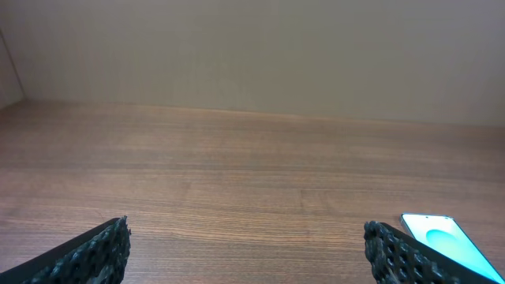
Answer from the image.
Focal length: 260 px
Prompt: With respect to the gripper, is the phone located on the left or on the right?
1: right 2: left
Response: 1

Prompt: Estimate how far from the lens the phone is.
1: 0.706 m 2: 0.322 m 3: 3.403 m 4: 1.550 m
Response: 2

